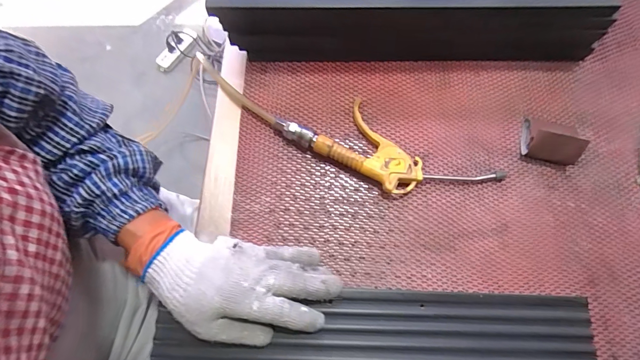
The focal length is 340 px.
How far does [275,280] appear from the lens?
1.056ft

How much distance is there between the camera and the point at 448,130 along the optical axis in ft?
1.39

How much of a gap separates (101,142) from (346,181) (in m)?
0.26

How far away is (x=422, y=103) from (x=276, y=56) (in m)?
0.20

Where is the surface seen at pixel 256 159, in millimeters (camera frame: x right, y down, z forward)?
(-76, -24, 405)

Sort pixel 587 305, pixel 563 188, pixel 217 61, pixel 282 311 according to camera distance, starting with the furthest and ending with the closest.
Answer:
pixel 217 61 → pixel 563 188 → pixel 587 305 → pixel 282 311

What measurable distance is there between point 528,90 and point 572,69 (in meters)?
0.07

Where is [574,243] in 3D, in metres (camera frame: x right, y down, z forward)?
(0.290, 0.073, 0.389)

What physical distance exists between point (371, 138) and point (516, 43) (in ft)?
0.69

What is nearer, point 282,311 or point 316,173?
point 282,311

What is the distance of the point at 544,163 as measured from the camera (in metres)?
0.40

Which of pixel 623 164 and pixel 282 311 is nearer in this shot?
pixel 282 311

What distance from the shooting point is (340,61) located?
436 mm

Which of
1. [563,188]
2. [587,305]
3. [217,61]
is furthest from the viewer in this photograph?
[217,61]

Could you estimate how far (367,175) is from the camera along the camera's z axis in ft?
1.28

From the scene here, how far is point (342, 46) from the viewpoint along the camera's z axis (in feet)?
1.38

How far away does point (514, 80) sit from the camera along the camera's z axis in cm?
44.3

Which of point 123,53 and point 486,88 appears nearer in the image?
point 486,88

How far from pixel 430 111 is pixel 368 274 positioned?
0.708 feet

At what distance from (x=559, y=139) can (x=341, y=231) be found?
0.26 meters

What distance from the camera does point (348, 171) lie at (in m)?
0.40

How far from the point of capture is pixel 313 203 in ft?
1.29

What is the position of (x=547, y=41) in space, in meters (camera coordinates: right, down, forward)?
(0.273, -0.166, 0.409)
